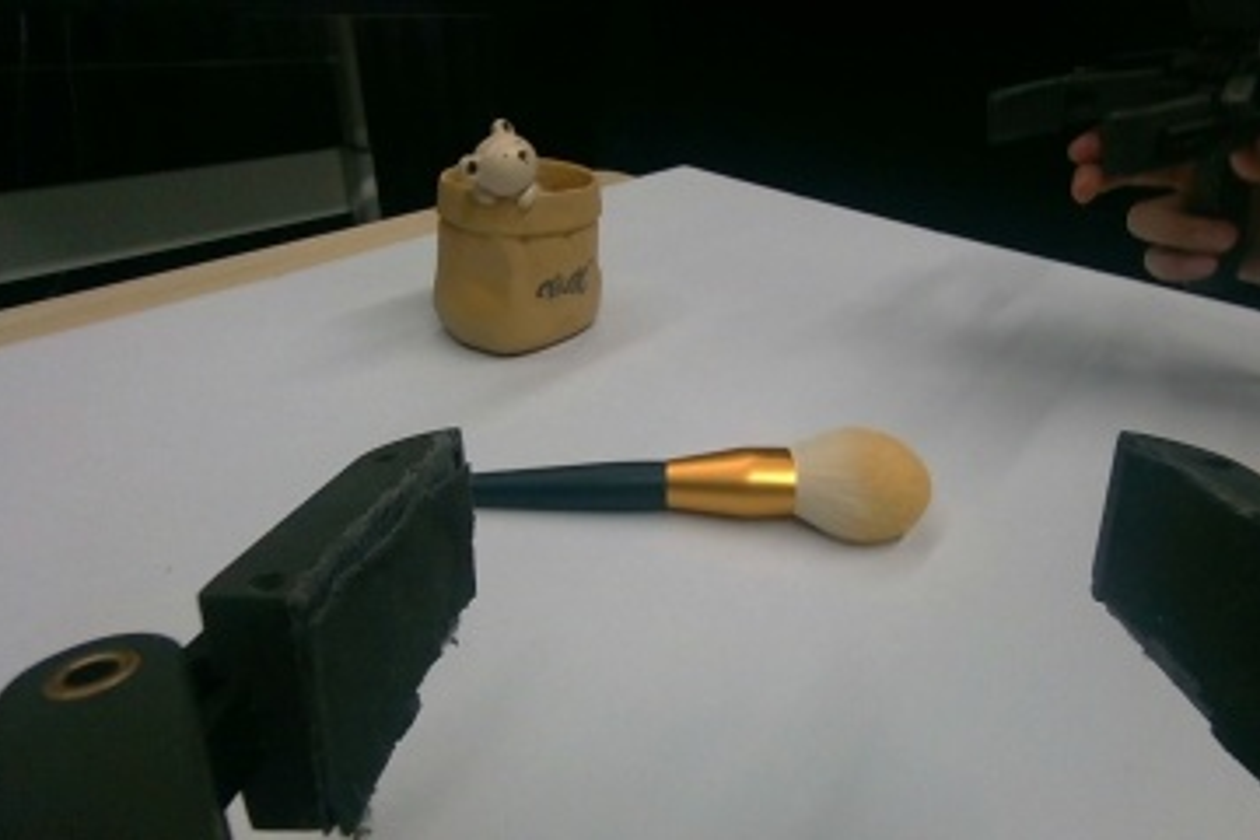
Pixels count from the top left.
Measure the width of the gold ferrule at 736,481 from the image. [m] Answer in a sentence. A grasp on the gold ferrule at 736,481 requires a jaw opening of about 0.024 metres.
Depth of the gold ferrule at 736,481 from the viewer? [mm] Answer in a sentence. From the viewpoint of this photo, the gold ferrule at 736,481 is 274 millimetres away.
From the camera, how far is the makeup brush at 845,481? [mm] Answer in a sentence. From the lens, the makeup brush at 845,481 is about 269 millimetres away.
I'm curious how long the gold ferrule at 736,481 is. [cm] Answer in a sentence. The estimate for the length of the gold ferrule at 736,481 is 4.7 centimetres.
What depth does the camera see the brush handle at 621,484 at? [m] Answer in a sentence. The brush handle at 621,484 appears at a camera distance of 0.275 metres.
